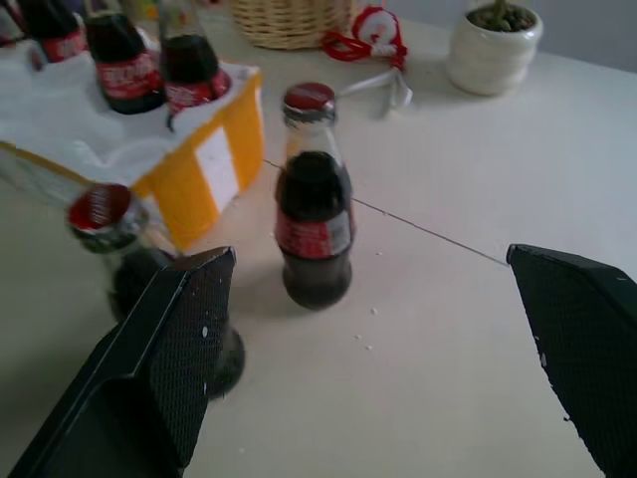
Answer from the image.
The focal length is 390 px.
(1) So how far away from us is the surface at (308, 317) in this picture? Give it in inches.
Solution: approximately 12.2 inches
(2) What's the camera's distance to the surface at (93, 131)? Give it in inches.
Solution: approximately 13.7 inches
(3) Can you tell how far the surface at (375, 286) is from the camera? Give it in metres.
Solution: approximately 0.325 metres
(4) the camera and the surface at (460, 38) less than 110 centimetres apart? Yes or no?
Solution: yes
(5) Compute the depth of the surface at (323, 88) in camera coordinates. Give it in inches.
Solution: approximately 7.9 inches
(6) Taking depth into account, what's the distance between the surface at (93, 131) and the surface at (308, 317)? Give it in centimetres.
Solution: approximately 25.2 centimetres
